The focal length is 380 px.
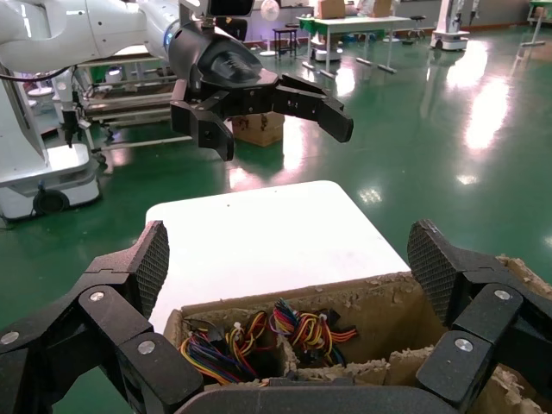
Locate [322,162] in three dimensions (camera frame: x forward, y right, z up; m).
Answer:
(2.866, 0.344, 0.336)

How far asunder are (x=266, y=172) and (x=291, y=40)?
444.9cm

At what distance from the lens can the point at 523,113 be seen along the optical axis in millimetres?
3546

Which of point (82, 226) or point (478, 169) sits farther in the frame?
point (478, 169)

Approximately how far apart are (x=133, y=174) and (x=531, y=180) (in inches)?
109.74

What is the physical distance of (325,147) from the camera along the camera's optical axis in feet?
10.185

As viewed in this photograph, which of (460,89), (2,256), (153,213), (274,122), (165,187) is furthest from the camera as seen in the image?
(460,89)

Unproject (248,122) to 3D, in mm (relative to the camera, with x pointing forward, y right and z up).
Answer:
(3237, -238, 730)

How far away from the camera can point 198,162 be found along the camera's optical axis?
9.785 feet

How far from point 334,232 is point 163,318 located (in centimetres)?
47.4

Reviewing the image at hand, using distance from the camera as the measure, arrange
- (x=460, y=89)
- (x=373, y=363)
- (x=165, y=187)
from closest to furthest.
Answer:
(x=373, y=363) → (x=165, y=187) → (x=460, y=89)

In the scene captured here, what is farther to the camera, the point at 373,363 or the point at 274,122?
the point at 274,122

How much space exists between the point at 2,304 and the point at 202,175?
1.477 meters

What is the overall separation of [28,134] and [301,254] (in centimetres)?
185.3

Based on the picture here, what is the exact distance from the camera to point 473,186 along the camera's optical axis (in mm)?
2477

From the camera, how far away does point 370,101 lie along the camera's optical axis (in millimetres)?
4015

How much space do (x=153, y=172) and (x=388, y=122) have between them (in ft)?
6.905

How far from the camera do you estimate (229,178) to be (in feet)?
8.966

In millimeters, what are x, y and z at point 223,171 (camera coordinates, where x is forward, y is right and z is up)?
(2827, -396, 269)

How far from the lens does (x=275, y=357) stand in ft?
1.355

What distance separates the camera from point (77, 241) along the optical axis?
213.3cm

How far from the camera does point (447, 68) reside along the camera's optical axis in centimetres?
501.3

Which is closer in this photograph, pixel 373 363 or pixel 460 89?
pixel 373 363
